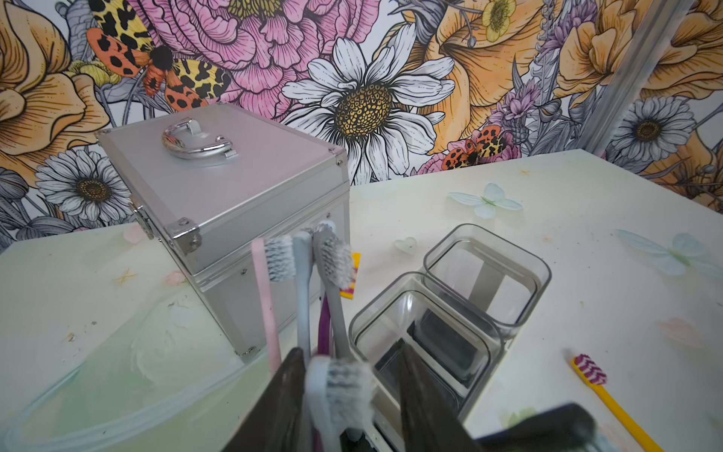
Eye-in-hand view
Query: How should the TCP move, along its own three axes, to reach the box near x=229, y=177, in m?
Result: left by 0.10, up by 0.02 and forward by 0.14
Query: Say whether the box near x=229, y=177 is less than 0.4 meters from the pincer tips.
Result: yep
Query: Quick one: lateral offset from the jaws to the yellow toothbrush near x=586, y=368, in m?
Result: right by 0.21
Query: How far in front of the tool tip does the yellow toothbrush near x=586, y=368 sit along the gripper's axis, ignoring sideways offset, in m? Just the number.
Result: 0.09
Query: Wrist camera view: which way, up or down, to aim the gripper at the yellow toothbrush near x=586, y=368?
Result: down
